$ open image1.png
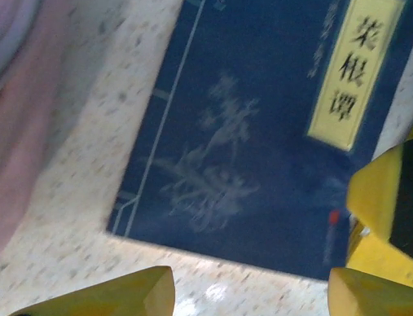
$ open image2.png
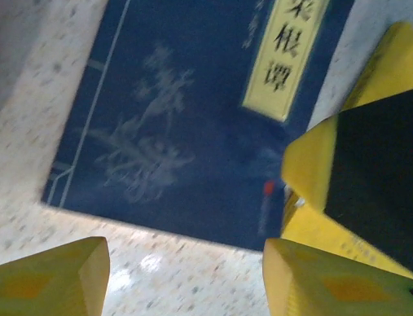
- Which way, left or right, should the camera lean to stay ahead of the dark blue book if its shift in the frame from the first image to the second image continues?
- left
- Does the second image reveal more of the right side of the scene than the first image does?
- yes
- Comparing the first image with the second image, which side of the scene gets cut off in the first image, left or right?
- right
